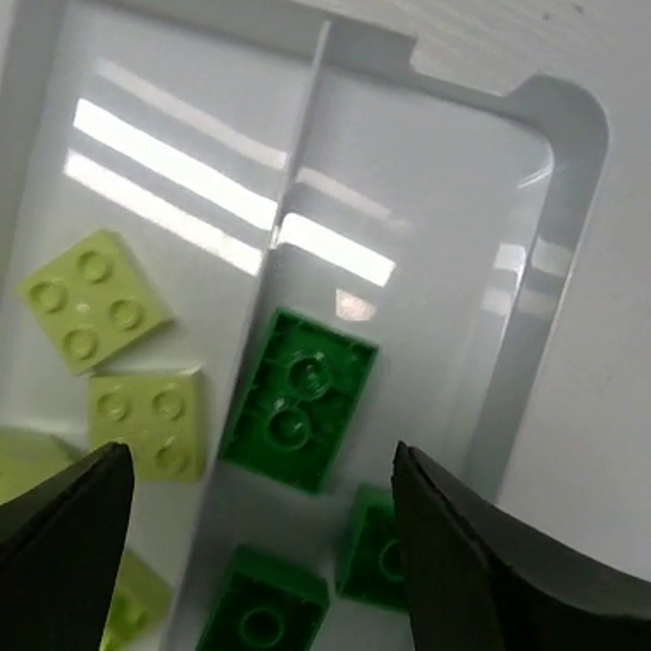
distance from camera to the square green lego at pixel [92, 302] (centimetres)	19.2
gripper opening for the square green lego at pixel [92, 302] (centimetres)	3.3
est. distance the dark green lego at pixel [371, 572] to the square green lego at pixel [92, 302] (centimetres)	11.3
